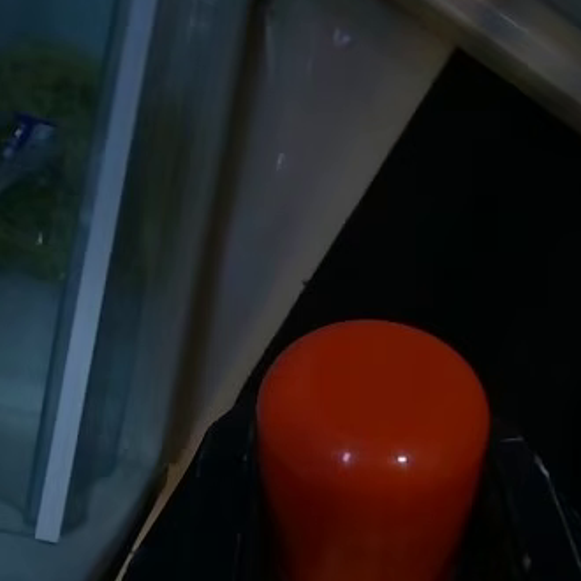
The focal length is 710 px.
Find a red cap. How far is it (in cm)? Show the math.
Position in the image: (370, 411)
Edges: (262, 471), (463, 521)
Size in the image = sqrt((463 - 262)^2 + (521 - 471)^2) = 207 px
Actual size: about 2.2 cm
Depth = focal length * actual size / size in the image = 710 * 2.2 / 207 = 7.5 cm
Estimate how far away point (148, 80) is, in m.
0.301
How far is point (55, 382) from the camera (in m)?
0.312
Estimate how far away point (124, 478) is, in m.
0.471
